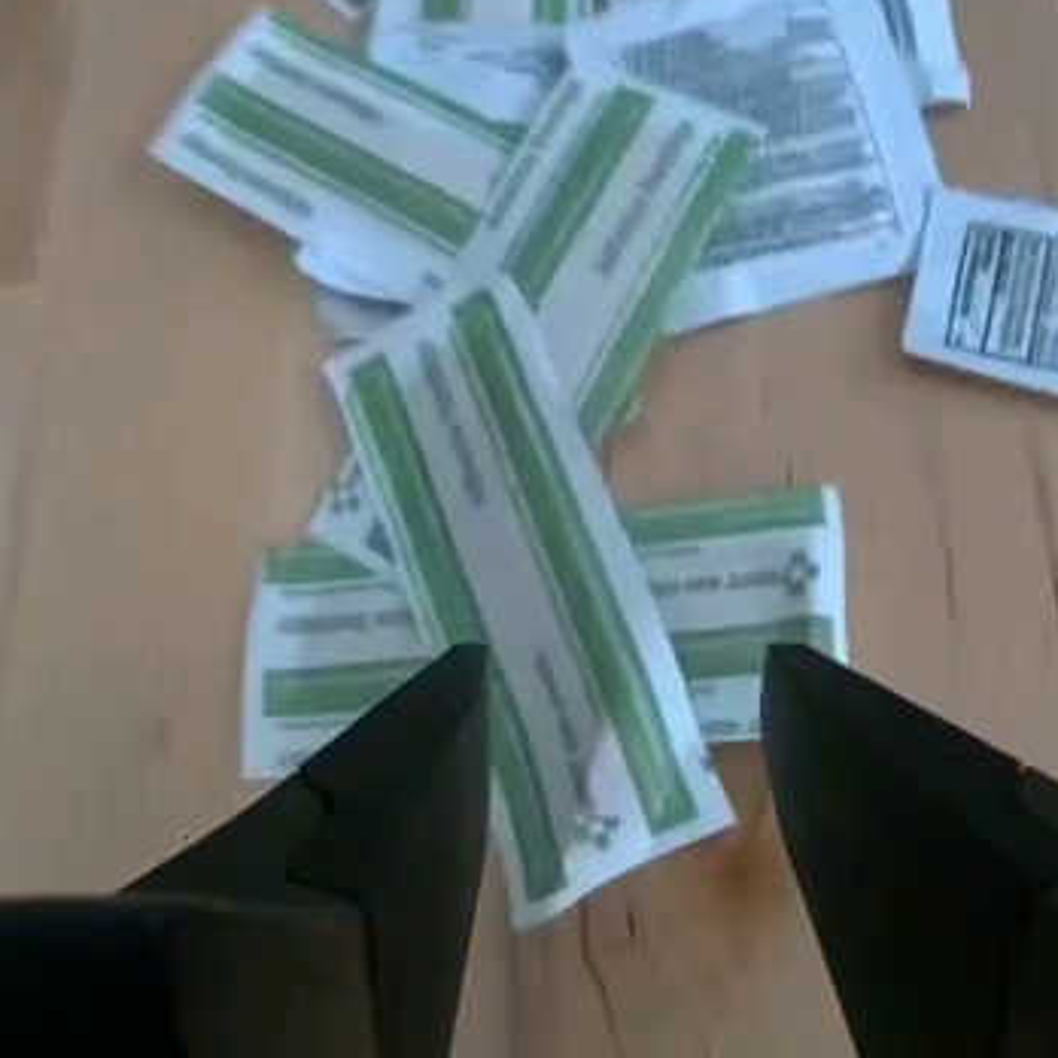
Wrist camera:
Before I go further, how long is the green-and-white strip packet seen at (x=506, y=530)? ~0.089m
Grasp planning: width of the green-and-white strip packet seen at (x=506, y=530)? ~0.033m
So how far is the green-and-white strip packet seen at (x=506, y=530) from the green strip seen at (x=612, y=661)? ~0.025m
